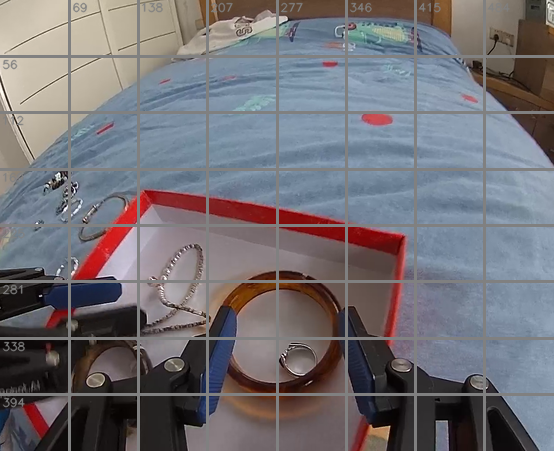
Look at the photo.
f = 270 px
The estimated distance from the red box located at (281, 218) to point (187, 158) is 192mm.
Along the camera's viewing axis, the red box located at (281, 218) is 169mm out.
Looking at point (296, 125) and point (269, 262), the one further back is point (296, 125).
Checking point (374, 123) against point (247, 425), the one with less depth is point (247, 425).
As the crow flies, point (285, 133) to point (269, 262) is 195mm.
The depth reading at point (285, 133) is 320mm.
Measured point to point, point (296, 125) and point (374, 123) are 102mm apart.
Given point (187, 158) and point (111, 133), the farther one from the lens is point (111, 133).
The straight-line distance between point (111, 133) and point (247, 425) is 540mm.
